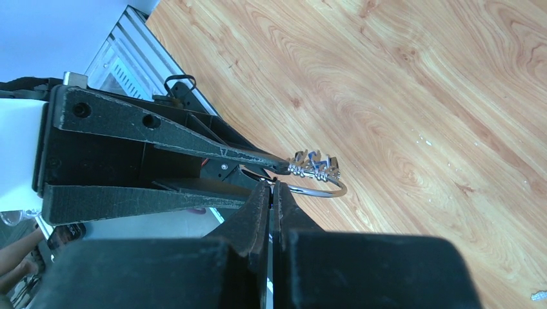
Let me know the depth of pixel (269, 157). [inches] Round it.
Along the camera's viewing axis, pixel (269, 157) is 6 inches out.
Which of pixel (411, 132) and pixel (13, 109) is at the front, depth-wise?
Of pixel (411, 132) and pixel (13, 109), the one in front from the camera's view is pixel (13, 109).
Give me the depth of pixel (122, 221). [inches] Round it.
Looking through the camera, pixel (122, 221) is about 24 inches away.
Pixel (42, 259) or pixel (452, 29): which one is nearer the camera?
The nearer to the camera, of pixel (42, 259) and pixel (452, 29), is pixel (452, 29).
Is pixel (301, 85) nearer than 10 inches to the camera or not? Reply YES or NO.
NO
